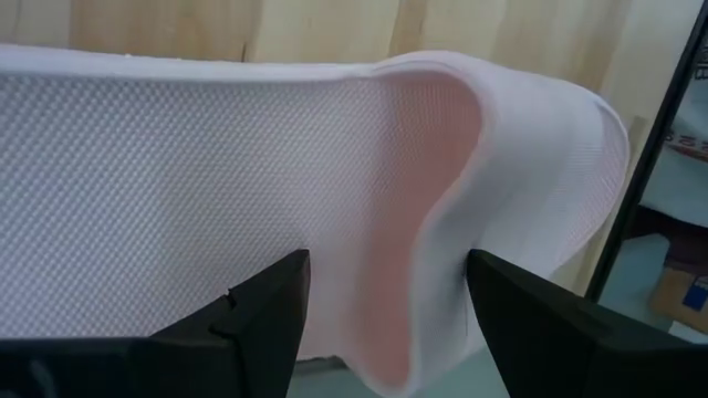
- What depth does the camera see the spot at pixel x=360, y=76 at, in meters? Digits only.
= 0.102
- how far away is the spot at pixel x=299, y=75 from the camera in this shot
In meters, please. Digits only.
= 0.095
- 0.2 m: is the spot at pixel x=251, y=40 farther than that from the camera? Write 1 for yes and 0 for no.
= 0
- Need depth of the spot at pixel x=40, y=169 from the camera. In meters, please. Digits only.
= 0.079
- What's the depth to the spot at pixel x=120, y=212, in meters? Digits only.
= 0.088
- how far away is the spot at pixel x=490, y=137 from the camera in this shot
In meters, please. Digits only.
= 0.096
